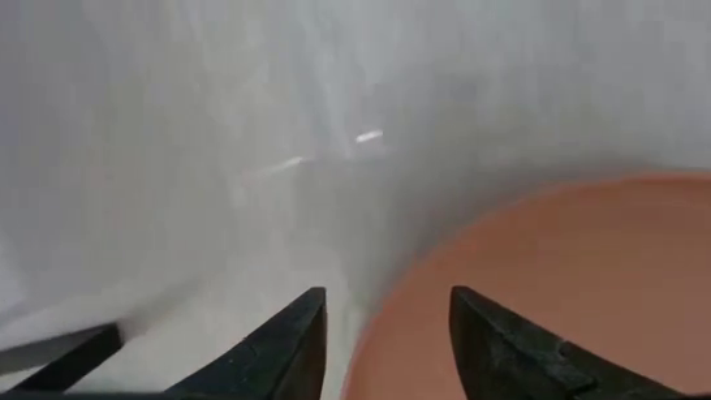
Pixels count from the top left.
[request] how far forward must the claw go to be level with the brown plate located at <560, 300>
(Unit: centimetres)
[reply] 2.9 cm
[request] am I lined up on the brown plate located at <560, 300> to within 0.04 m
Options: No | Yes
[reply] No
